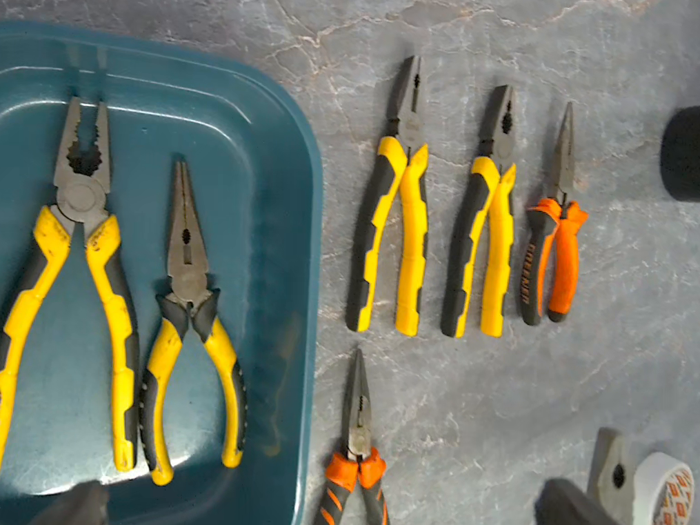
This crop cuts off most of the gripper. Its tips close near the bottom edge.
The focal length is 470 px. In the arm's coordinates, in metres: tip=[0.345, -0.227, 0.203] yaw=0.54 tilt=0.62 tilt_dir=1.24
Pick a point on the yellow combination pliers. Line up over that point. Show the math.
Yellow combination pliers: pixel (83, 170)
Going straight down, the gripper lands at: (156, 317)
Error right in the picture ≈ -0.033 m
Error up in the picture ≈ 0.072 m
Picture right, in the arm's axes = (cos(yaw), sin(yaw)) = (cos(0.54), sin(0.54)) = (0.858, 0.514)
Picture up, in the arm's axes = (-sin(yaw), cos(yaw)) = (-0.514, 0.858)
Move = error right * picture right + error up * picture up = -0.033 * (0.858, 0.514) + 0.072 * (-0.514, 0.858) = (-0.065, 0.045) m
New position = tip + move = (0.345, -0.227) + (-0.065, 0.045) = (0.280, -0.182) m
Distance to move = sqrt((-0.065)^2 + 0.045^2) = 0.079 m
Lined up already (within 0.02 m)? 0.079 >= 0.02, so no
